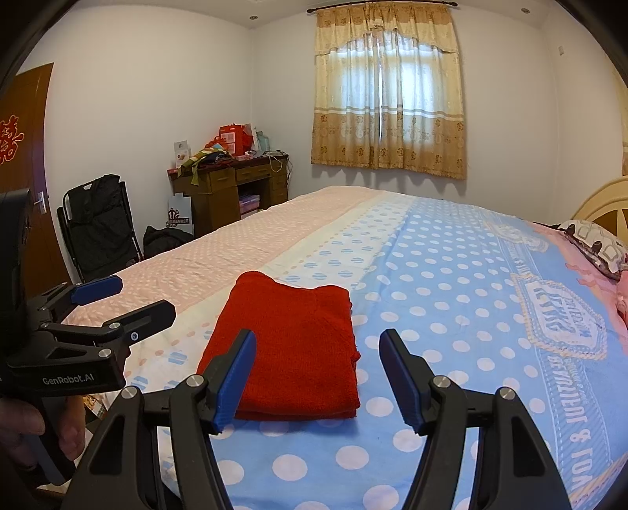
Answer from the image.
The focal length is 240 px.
Point (402, 188) vs point (468, 344), which is nearer the lens?
point (468, 344)
From where the camera stands, is point (120, 305) or point (179, 274) closer?
point (120, 305)
Camera-to-point (141, 209) range?
about 156.2 cm
What's the distance between point (141, 209) and point (179, 274)?
about 164.2 cm
Tell me if point (327, 339) is beyond 33 cm from the camera.
no
Calculate the distance from point (402, 188) to point (120, 305).
about 223.4 cm
